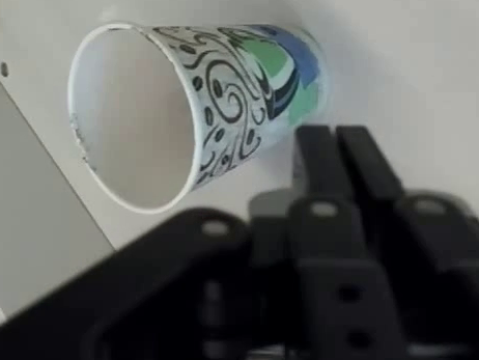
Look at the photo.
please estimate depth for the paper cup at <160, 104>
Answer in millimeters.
Its depth is about 378 millimeters.
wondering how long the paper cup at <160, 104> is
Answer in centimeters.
11.5 centimeters end to end.
